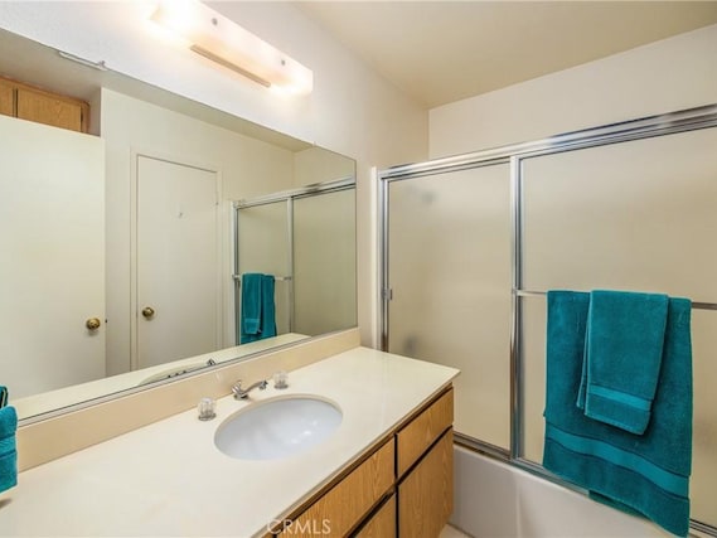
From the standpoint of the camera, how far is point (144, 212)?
97 centimetres

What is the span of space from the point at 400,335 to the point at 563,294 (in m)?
0.85

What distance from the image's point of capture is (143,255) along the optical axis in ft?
3.18

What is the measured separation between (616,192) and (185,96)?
1622 mm

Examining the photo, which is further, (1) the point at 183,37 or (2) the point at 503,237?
(2) the point at 503,237

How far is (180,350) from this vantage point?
1049 millimetres

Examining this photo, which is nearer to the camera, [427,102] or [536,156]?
[536,156]

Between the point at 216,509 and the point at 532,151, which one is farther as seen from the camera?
the point at 532,151

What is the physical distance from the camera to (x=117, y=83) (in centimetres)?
90

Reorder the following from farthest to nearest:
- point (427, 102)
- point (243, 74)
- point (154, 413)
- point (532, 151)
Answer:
point (427, 102) → point (532, 151) → point (243, 74) → point (154, 413)

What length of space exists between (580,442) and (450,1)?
185 centimetres

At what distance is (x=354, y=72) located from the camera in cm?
172

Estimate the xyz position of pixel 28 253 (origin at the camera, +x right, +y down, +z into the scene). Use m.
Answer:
(-0.81, -0.04, 0.75)

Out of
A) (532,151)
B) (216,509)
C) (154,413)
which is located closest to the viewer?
(216,509)

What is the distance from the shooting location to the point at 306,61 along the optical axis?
1.45 m

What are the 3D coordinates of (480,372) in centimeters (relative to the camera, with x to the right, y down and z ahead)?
(60, 51, 164)

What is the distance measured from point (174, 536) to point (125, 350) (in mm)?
587

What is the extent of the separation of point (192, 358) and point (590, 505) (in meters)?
1.62

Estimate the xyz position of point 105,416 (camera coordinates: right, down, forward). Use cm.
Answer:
(-67, 39, 81)

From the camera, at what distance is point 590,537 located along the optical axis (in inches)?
52.0

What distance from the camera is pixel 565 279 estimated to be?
141cm

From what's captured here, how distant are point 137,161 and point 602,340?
1649 mm

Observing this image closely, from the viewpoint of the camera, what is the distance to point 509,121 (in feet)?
7.06
